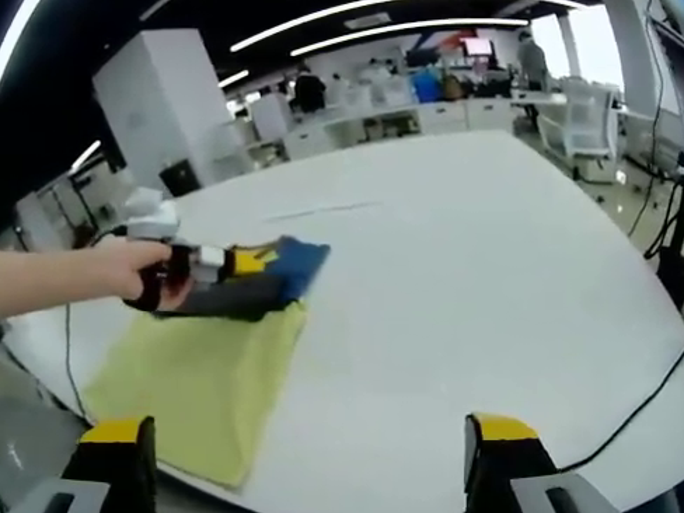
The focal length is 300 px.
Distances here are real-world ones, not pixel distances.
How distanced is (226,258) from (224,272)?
1.8cm

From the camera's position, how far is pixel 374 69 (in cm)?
537.3

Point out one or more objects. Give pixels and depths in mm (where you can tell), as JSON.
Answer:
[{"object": "bunched shirt", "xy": [251, 278]}, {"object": "white table", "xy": [496, 275], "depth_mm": 341}, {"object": "yellow-green template", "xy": [195, 373], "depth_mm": 322}]

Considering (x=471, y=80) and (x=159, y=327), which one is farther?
(x=471, y=80)

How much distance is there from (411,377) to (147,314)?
0.494 metres

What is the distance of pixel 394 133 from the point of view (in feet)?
14.962

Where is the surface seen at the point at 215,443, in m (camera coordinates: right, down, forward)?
(-0.122, 0.183, 0.231)

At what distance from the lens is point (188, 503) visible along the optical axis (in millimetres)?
180

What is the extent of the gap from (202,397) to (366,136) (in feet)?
16.397

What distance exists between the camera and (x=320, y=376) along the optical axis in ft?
0.929

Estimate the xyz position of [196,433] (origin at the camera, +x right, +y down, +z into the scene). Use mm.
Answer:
(-149, 184, 244)

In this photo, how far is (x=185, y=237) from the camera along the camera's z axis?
808mm

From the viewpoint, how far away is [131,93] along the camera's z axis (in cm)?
231.5

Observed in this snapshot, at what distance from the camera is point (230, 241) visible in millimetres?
662

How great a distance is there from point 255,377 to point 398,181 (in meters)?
0.557

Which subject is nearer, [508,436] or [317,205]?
[508,436]

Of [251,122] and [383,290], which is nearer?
[383,290]

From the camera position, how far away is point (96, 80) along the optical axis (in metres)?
2.200
